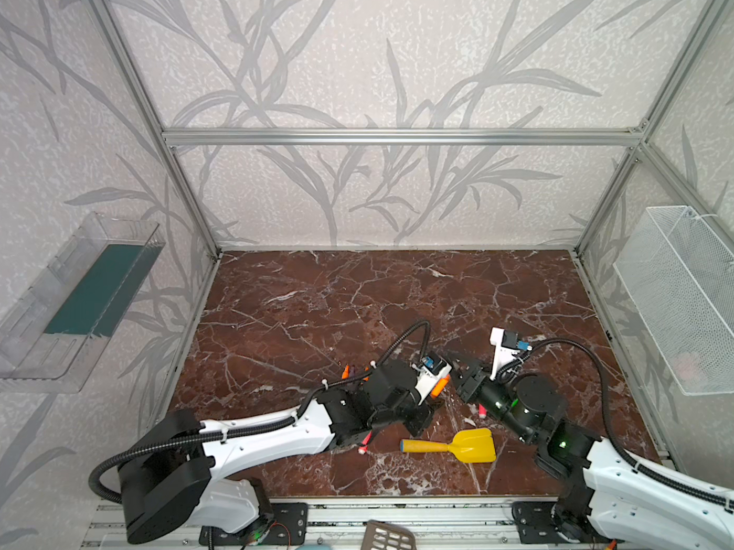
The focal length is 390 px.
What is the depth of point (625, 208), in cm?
108.1
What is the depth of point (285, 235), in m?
1.241
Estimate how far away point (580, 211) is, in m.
1.182
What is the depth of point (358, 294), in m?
1.125
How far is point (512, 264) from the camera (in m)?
1.205
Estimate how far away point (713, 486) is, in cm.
47.7
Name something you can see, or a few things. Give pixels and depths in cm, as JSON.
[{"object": "yellow toy shovel", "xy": [469, 445], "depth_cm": 84.0}, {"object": "white wire mesh basket", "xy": [706, 336], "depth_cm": 78.4}]
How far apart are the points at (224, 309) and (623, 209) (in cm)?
115.9
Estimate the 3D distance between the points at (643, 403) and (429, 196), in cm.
77.3
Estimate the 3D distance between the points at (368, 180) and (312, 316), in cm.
41.4
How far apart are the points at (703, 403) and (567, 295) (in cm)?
40.3
